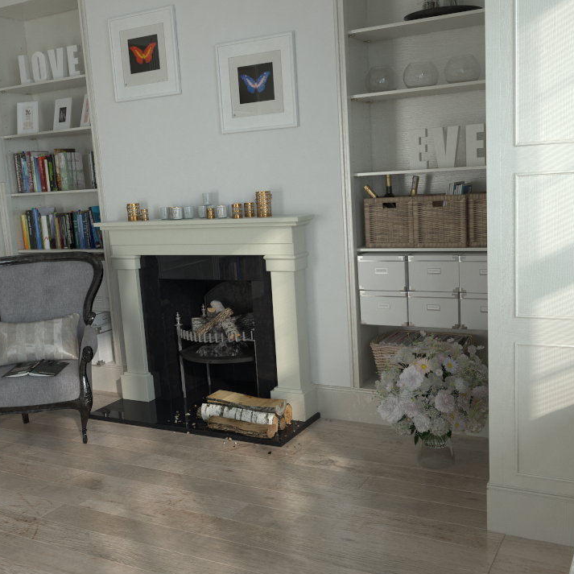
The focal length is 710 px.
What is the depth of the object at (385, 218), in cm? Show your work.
Endpoints: (387, 196), (387, 247)
Real span ≈ 27.8 cm
Apparent span = 247 - 196 = 51 px
Distance from the camera = focal length · real span / apparent span = 710 · 27.8 / 51 = 387.0 cm
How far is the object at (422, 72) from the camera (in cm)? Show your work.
Endpoints: (403, 74), (438, 74)
Real span ≈ 18.4 cm
Apparent span = 438 - 403 = 35 px
Distance from the camera = focal length · real span / apparent span = 710 · 18.4 / 35 = 373.3 cm
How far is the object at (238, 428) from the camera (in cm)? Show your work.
Endpoints: (207, 426), (277, 427)
Real span ≈ 38.6 cm
Apparent span = √((277 - 207)² + (427 - 426)²) = 70 px
Distance from the camera = focal length · real span / apparent span = 710 · 38.6 / 70 = 391.5 cm
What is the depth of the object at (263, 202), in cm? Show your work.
Endpoints: (263, 191), (263, 217)
Real span ≈ 14.8 cm
Apparent span = 217 - 191 = 26 px
Distance from the camera = focal length · real span / apparent span = 710 · 14.8 / 26 = 404.2 cm
